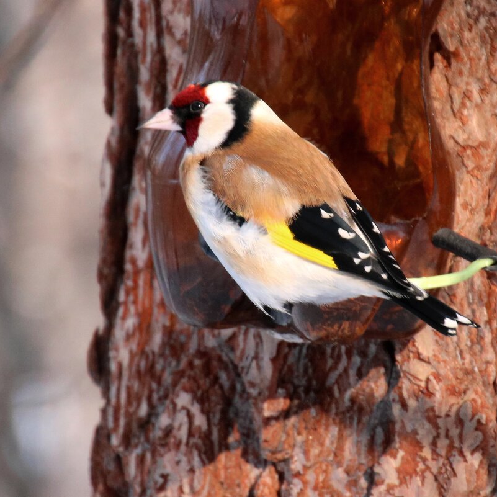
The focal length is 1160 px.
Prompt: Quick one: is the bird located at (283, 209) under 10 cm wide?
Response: yes

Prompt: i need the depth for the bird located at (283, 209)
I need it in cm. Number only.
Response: 35.6

